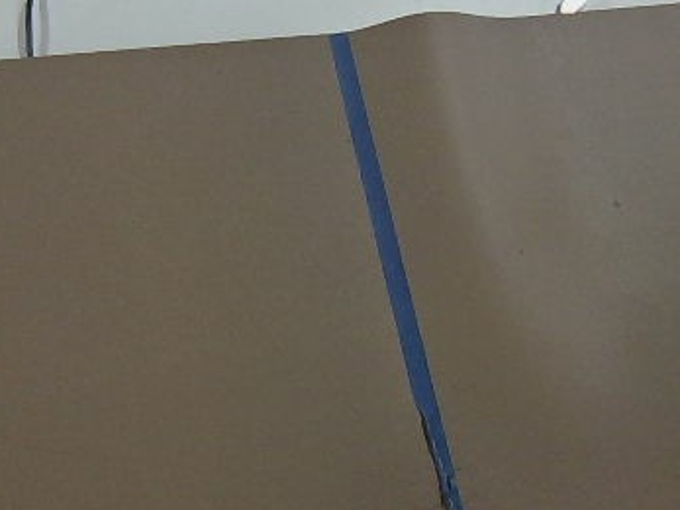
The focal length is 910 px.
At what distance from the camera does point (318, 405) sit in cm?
39.7

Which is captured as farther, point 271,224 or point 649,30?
point 649,30

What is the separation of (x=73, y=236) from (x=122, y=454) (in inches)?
3.93

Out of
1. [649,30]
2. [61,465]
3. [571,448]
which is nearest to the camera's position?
[61,465]

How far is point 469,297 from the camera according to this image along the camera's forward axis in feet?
1.391

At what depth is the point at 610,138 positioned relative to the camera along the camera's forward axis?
1.531ft

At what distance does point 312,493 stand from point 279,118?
0.179 meters

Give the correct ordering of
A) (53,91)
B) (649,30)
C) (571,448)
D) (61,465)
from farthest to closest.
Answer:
(649,30)
(53,91)
(571,448)
(61,465)

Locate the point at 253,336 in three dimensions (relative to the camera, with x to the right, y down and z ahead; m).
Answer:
(-0.038, 0.036, 0.405)

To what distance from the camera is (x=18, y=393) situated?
0.384 meters

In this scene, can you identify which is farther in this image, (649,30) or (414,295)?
(649,30)

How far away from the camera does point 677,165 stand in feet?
1.527

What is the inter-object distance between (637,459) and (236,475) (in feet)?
0.581

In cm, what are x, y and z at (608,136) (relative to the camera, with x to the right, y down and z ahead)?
(14.0, -6.2, 46.7)

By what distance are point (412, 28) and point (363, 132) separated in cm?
6.8

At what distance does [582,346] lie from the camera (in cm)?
42.2

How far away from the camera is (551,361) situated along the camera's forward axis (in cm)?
41.7

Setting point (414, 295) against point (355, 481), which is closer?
point (355, 481)

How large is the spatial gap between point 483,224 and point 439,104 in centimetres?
6.8

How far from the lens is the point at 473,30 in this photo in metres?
0.479

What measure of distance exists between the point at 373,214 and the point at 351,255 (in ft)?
0.078

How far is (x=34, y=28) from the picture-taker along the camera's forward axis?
567 millimetres

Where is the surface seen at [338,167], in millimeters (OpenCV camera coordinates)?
(-1, -42, 441)
